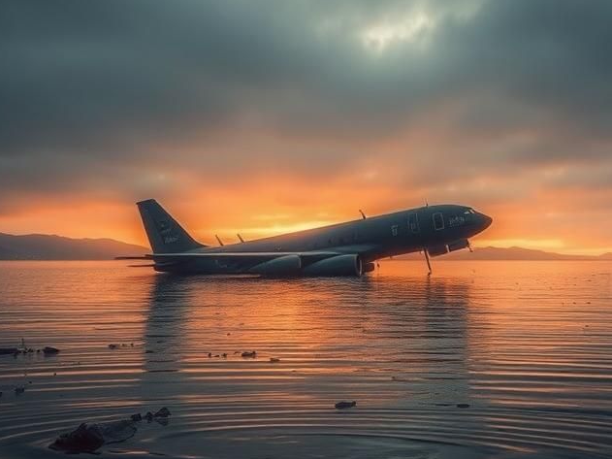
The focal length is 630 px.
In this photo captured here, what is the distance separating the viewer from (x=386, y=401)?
965cm

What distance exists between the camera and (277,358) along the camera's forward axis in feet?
47.5

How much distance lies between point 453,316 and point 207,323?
9.63 m

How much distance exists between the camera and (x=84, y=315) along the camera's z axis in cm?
2845

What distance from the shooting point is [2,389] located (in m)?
11.4

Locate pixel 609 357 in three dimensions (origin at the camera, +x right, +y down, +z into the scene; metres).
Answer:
(6.99, 2.96, 14.21)

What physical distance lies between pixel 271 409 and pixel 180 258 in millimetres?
65861

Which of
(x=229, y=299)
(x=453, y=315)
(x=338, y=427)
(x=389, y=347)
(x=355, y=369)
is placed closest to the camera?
(x=338, y=427)

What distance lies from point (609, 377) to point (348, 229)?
53.3m

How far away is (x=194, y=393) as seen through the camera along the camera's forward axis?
10.7 m

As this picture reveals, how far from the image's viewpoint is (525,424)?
8.15m

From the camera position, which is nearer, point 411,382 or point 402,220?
point 411,382

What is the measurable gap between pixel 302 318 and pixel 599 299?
68.4 ft

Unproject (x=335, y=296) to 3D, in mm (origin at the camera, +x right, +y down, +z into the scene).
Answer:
(1773, 4035, 37739)

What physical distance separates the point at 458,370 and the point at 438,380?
138 cm

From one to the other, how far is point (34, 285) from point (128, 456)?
6055cm

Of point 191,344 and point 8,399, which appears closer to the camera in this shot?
point 8,399

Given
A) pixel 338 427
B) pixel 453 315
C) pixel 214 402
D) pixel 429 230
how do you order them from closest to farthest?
pixel 338 427 → pixel 214 402 → pixel 453 315 → pixel 429 230

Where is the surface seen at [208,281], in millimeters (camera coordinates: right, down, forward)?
(-9666, 5256, 63283)

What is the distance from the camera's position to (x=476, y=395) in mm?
10083

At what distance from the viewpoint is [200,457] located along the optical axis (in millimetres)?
6862

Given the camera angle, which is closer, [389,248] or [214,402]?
[214,402]

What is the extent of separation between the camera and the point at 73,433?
756 cm
